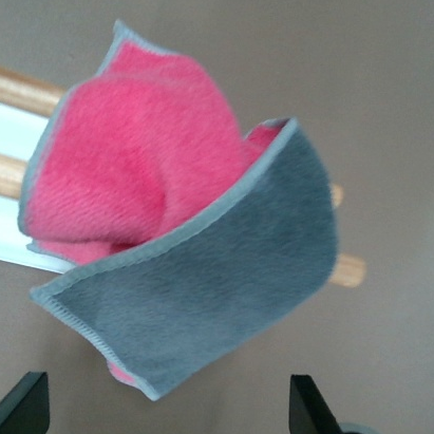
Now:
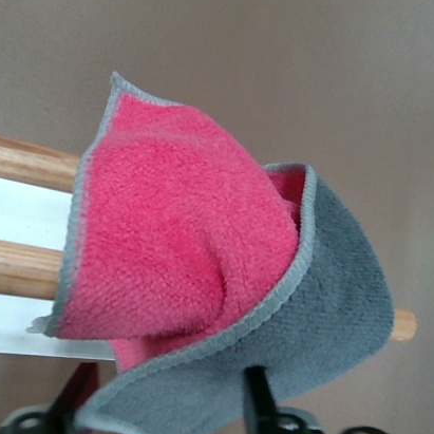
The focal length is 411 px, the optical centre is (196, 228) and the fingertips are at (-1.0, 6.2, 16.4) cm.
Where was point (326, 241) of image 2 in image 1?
[277, 180]
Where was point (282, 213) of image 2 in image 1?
[236, 151]
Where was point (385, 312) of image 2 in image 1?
[326, 250]
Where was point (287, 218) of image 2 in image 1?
[241, 155]
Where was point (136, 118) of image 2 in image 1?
[134, 64]
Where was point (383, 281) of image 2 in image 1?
[333, 223]
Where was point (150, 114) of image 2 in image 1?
[147, 61]
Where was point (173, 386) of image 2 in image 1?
[123, 294]
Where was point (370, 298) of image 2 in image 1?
[310, 235]
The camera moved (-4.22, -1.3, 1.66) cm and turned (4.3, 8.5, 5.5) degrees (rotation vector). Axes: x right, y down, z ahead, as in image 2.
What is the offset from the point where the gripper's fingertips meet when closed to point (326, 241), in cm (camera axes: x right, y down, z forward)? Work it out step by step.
Match in image 1: (277, 180)
Lens distortion: small
Corrected for the turn = (277, 180) rotated by (-4.3, -8.5, -5.5) degrees = (211, 207)
Shift in x = 211 - 326 = -115 px
Pixels from centre = 211 - 196 = 15 px
Depth = (focal length × move right - pixels from centre × move ahead) / shift = (411 × (-4.22) - 15 × 1.66) / (-115) = (-1734.42 - 24.9) / (-115) = -1759.32 / (-115) = 15.3 cm
Right of the camera = (x - centre x) × depth / focal length = (326 - 196) × 15.3 / 411 = 4.8 cm
Down from the camera = (y - centre y) × depth / focal length = (241 - 228) × 15.3 / 411 = 0.5 cm
Offset = (right, down, depth) - fingertips = (4.8, 0.5, 15.3) - (-1.0, 6.2, 16.4) = (5.8, -5.7, -1.1) cm
Between the fingers? no
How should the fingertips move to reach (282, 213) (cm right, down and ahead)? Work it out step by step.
Match in image 1: (236, 151)
Lens distortion: small
Corrected for the turn = (236, 151) rotated by (-4.3, -8.5, -5.5) degrees = (169, 182)
Shift in x = 169 - 282 = -113 px
Pixels from centre = 169 - 196 = -27 px
Depth = (focal length × move right - pixels from centre × move ahead) / shift = (411 × (-4.22) - (-27) × 1.66) / (-113) = (-1734.42 - (-44.82)) / (-113) = -1689.6 / (-113) = 15.0 cm
Right of the camera = (x - centre x) × depth / focal length = (282 - 196) × 15.0 / 411 = 3.1 cm
Down from the camera = (y - centre y) × depth / focal length = (213 - 228) × 15.0 / 411 = -0.5 cm
Offset = (right, down, depth) - fingertips = (3.1, -0.5, 15.0) - (-1.0, 6.2, 16.4) = (4.1, -6.7, -1.4) cm
Between the fingers? no
